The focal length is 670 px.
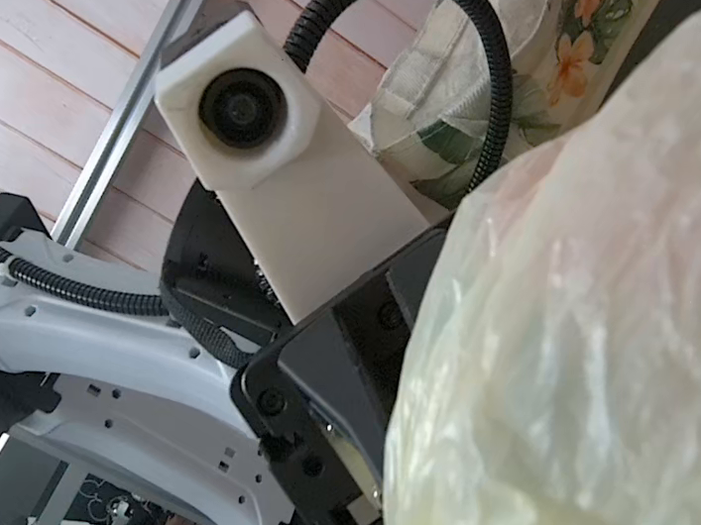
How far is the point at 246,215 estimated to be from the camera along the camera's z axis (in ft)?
0.60

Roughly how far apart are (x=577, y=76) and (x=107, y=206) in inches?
23.83

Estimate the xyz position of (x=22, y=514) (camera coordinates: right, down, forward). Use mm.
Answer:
(-444, 324, 978)

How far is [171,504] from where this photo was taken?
1.620 feet

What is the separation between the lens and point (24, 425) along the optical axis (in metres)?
0.44

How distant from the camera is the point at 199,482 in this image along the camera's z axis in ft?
1.57

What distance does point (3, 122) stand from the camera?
2.567 feet

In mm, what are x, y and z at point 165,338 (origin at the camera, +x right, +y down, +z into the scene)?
(-92, 35, 349)

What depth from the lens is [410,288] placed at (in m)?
0.17

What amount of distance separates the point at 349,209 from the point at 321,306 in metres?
0.03

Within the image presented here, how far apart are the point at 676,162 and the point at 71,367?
1.202 ft

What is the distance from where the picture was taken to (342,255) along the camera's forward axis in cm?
18.9

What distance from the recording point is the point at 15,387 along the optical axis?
424 millimetres

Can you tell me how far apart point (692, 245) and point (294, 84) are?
0.13 metres

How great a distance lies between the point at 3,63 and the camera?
0.76 metres

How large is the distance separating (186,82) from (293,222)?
0.04 metres

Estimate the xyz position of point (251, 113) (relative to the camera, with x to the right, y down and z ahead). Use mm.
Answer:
(-25, -36, 174)
